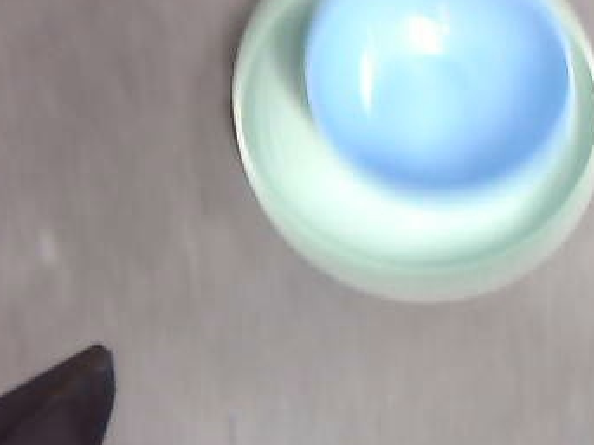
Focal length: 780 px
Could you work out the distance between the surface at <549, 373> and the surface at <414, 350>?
~0.075 metres.

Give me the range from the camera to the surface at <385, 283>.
~0.423 metres.

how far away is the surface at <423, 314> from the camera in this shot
~0.423 metres.

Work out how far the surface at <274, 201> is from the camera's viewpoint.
~0.421 metres.

